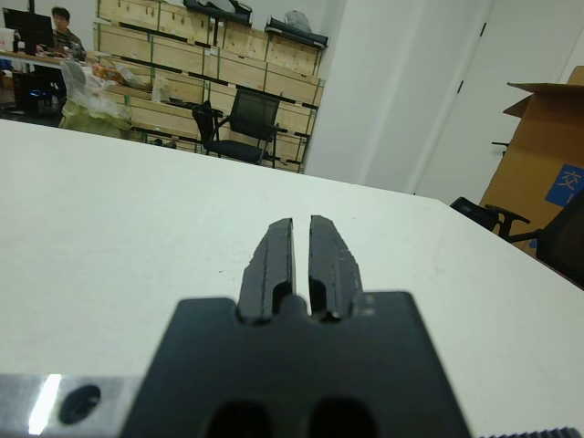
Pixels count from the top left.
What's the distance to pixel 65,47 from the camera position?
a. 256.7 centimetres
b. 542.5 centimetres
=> a
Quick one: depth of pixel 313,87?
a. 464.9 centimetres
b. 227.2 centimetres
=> b
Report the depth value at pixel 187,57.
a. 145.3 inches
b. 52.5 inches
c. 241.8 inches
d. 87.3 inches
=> d
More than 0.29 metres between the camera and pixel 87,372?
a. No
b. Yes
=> a
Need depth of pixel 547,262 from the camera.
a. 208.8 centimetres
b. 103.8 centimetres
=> b
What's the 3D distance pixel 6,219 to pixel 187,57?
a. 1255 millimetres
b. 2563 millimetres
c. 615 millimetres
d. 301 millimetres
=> b
